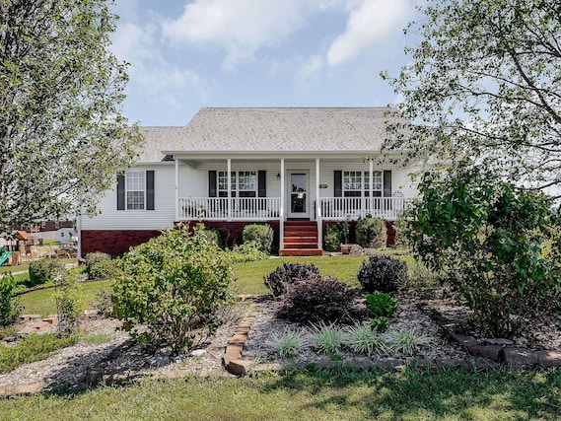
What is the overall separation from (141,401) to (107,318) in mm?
3558

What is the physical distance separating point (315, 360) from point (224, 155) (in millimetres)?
11708

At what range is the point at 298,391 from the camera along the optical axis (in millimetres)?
3342

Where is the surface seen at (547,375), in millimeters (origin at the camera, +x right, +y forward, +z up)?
(2552, 3512, -1573)

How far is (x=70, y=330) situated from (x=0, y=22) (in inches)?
178

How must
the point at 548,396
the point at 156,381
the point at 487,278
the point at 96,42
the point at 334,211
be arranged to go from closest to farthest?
the point at 548,396 < the point at 156,381 < the point at 487,278 < the point at 96,42 < the point at 334,211

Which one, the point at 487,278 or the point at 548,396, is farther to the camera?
the point at 487,278

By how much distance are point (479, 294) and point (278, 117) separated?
604 inches

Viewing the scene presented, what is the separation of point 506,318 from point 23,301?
994 centimetres

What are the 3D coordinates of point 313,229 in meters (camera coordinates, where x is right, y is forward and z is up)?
(1.27, 14.53, -0.73)

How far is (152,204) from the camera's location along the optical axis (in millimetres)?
16348

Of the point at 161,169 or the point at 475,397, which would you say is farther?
the point at 161,169

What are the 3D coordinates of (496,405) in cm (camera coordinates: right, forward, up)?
(175, 299, -158)

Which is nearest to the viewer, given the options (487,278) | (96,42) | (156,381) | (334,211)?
(156,381)

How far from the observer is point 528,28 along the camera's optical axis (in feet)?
18.1

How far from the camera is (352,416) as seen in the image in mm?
2907

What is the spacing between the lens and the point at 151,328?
424 cm

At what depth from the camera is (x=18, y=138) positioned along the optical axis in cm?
593

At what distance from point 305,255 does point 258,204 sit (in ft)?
11.6

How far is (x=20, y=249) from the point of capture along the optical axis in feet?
72.4

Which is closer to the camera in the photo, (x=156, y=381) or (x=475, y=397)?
(x=475, y=397)

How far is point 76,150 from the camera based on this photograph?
657 centimetres

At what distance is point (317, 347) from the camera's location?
169 inches
